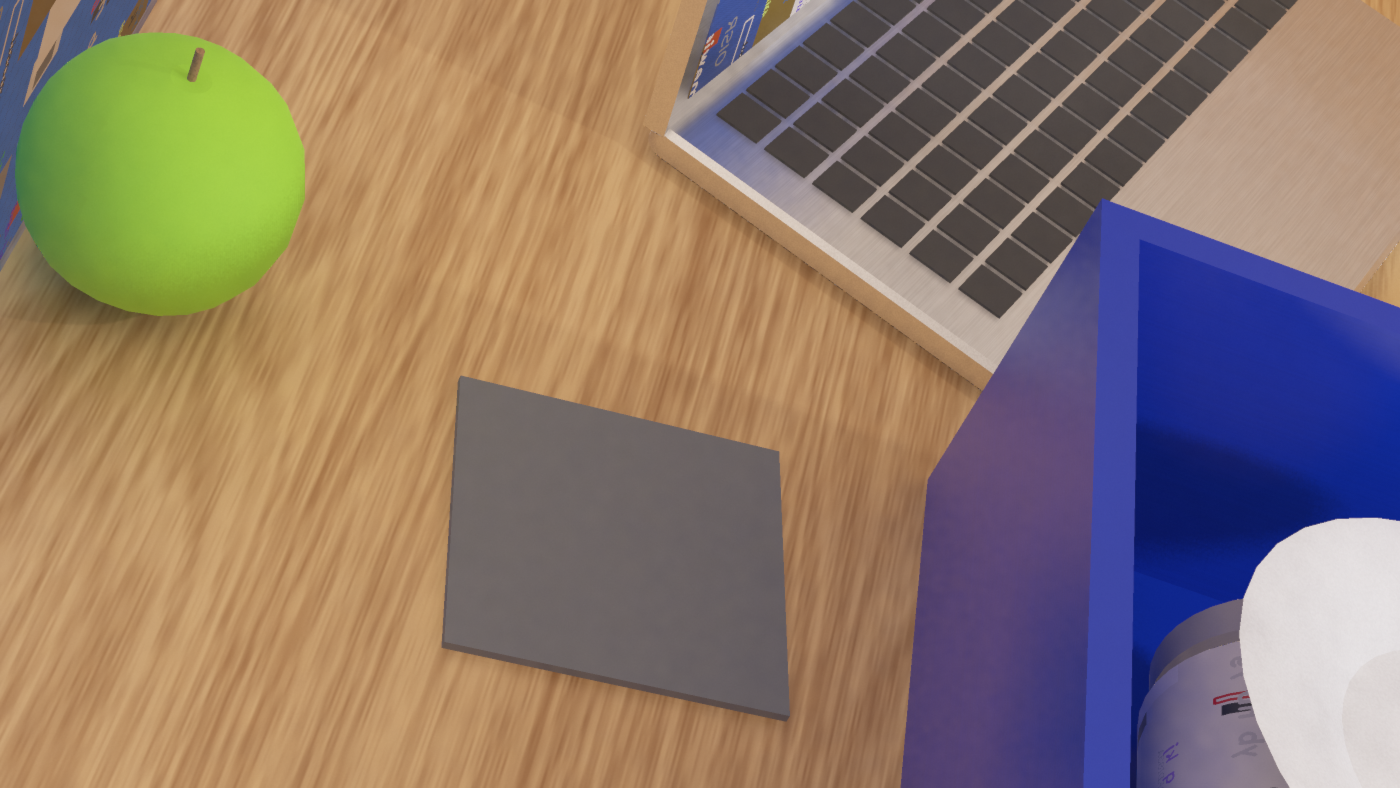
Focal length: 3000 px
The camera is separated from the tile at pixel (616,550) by 0.82 m.
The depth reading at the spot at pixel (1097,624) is 0.70 m.
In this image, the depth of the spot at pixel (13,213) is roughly 1.44 m.
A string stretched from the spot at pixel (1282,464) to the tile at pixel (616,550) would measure 0.19 m.
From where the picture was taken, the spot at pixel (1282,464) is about 0.85 m away.
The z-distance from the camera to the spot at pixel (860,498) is 0.88 m.
